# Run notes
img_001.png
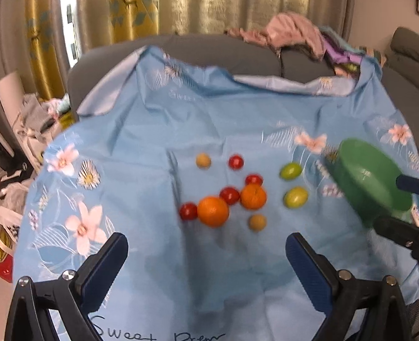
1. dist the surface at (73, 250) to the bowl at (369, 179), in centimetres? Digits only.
60.8
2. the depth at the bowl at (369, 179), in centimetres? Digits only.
33.0
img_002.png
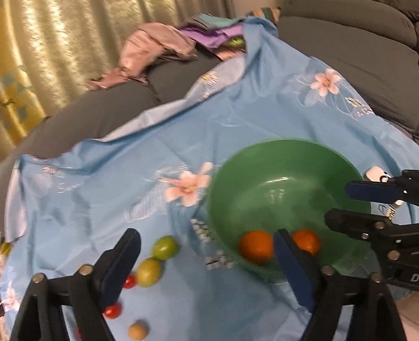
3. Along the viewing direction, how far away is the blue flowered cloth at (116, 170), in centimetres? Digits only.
46.0
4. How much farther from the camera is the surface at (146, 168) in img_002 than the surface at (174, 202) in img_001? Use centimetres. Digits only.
16.6
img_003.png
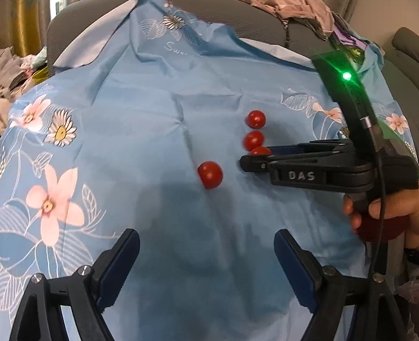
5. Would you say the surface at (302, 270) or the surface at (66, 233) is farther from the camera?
surface at (66, 233)
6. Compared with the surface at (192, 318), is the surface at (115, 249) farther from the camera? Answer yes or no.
No
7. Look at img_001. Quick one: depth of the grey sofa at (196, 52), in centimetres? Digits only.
52.7
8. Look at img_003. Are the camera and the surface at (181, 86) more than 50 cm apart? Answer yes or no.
No
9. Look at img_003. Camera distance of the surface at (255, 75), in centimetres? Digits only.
40.7
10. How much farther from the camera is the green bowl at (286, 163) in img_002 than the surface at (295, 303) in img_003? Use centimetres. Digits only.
17.0
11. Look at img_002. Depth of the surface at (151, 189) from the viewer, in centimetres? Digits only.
32.8
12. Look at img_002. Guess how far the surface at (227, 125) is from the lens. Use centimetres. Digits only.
48.3
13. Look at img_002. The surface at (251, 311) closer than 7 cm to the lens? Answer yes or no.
No
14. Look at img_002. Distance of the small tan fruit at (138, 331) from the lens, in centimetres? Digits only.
16.3
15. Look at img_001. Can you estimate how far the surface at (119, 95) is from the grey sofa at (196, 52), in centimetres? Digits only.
28.1
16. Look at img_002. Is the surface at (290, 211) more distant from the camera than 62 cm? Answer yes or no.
No
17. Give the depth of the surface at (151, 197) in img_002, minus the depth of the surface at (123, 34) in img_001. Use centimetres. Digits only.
-39.4
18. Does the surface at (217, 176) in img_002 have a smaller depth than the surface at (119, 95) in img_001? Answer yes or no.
Yes
